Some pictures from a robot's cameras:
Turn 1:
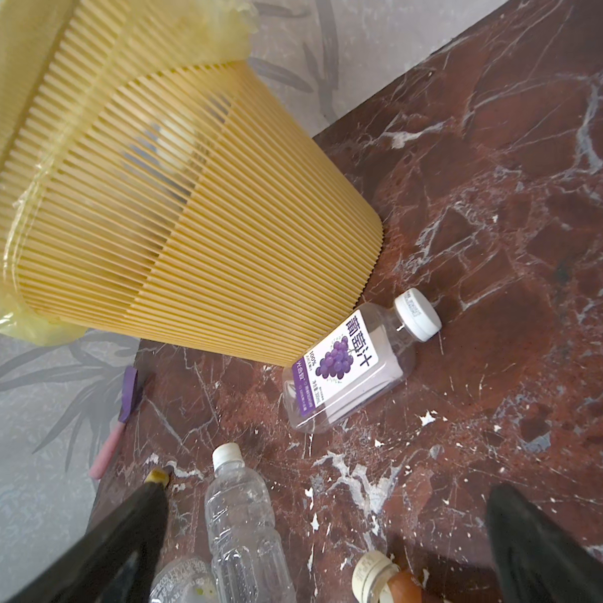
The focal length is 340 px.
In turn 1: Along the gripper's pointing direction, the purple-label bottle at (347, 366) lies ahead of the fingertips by 176 mm.
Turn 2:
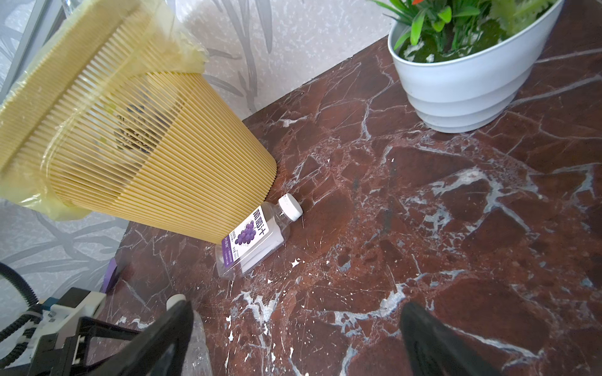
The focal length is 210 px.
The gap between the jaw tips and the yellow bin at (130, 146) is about 247 mm.
